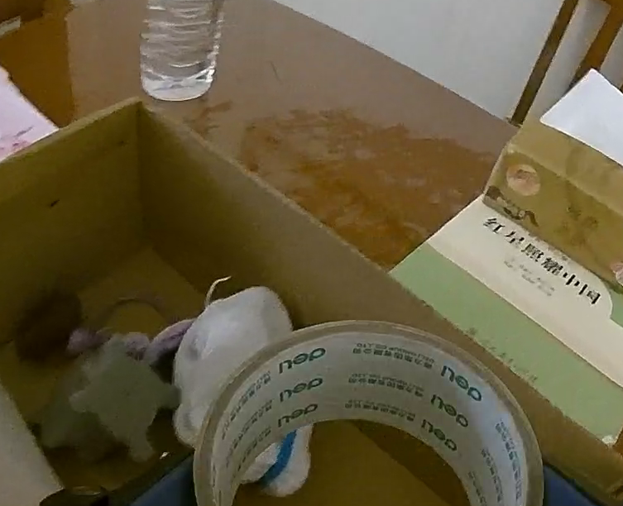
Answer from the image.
From the look of it, pixel column 337, row 465 is 29.1 centimeters from the camera.
The depth of pixel column 377, row 260 is 39.5 centimeters.
From the viewpoint of this photo, pixel column 87, row 173 is 29.8 centimeters away.
Going straight from pixel column 205, row 220 to pixel column 401, row 463 covers 15.6 centimeters.
In this image, the depth of pixel column 460, row 85 is roughly 128.5 centimeters.
